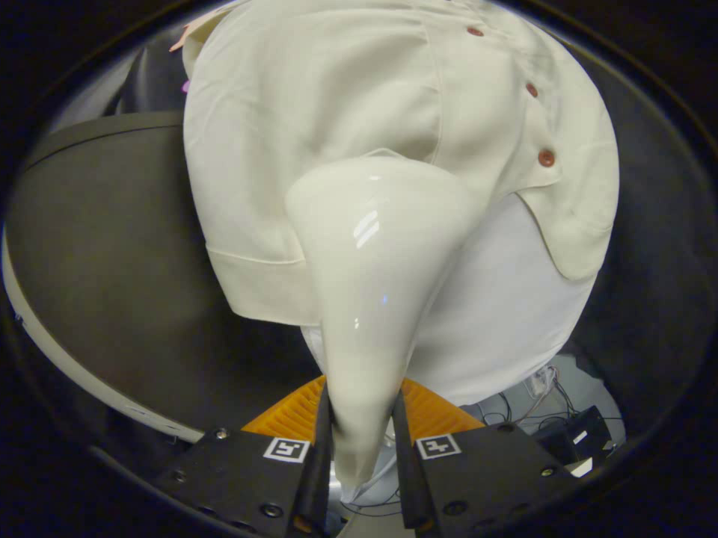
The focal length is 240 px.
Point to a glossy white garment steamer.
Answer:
[372,276]

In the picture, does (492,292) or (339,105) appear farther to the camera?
(492,292)

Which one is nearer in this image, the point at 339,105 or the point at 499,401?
the point at 339,105

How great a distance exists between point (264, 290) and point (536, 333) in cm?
26.3

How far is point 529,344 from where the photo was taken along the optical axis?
20.5 centimetres

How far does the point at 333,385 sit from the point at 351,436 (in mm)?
34

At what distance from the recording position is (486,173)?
0.421ft

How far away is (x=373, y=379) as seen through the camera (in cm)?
10.2

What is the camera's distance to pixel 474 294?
177 millimetres

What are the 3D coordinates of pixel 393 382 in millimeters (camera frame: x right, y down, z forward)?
(17, 63, 106)

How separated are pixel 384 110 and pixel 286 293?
5.70 inches

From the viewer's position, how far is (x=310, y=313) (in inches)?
6.49

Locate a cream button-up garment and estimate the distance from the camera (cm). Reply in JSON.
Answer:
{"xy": [329, 112], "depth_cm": 11.3}

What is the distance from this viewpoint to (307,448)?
6.0 centimetres

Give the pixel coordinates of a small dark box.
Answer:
(576, 438)

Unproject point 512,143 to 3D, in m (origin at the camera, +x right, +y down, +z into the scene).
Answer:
(0.101, -0.097, 0.118)

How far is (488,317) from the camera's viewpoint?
0.185 metres

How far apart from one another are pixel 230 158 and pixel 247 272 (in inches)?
3.43

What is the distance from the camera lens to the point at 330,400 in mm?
109

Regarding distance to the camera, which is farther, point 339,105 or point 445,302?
point 445,302
